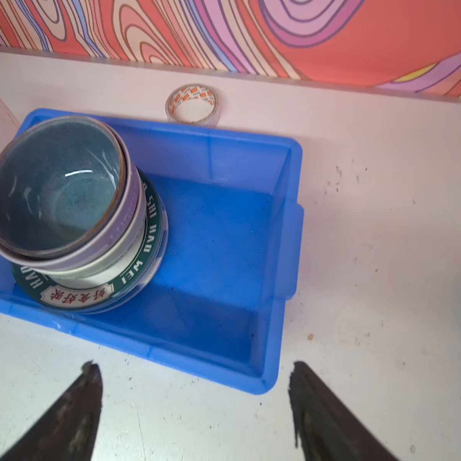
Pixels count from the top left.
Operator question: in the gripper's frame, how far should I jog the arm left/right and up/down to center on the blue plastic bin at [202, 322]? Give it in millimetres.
right 10 mm, down 150 mm
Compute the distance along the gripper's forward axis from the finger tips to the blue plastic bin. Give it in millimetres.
approx. 173 mm
